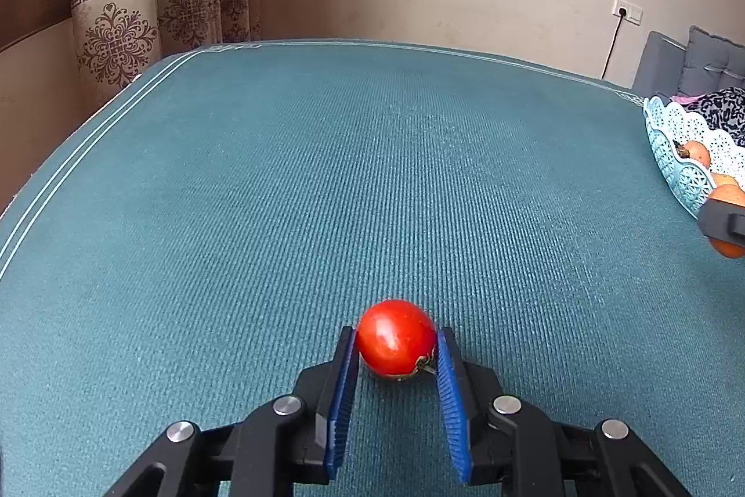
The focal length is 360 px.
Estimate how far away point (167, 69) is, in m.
0.320
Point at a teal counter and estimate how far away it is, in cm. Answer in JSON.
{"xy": [340, 171], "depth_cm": 21.3}
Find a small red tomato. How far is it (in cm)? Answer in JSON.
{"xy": [398, 335], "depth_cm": 11.2}
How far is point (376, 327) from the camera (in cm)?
11.5
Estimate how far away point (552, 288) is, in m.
0.170
